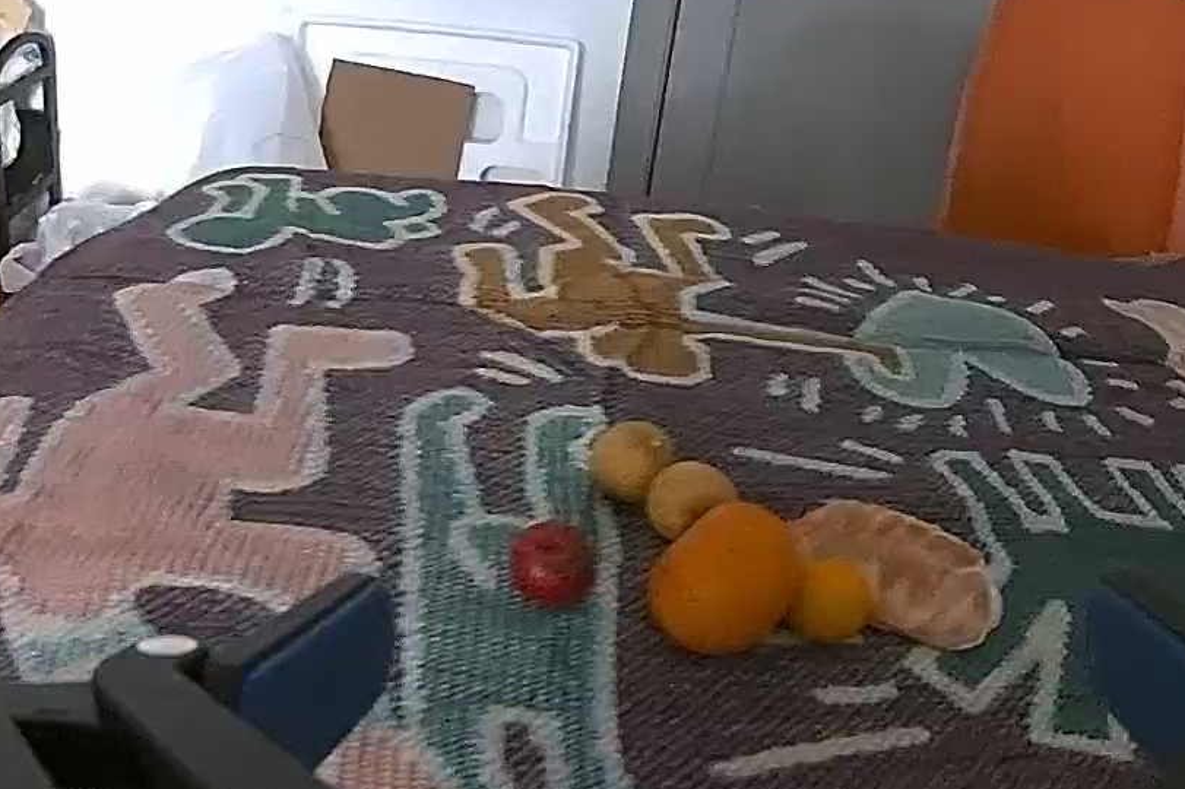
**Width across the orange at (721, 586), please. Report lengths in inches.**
Approximately 1.8 in

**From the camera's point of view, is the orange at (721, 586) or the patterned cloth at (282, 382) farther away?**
The patterned cloth

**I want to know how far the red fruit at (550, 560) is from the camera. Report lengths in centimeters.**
Approximately 29.3 cm

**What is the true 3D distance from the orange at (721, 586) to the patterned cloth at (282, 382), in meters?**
Approximately 0.192 m

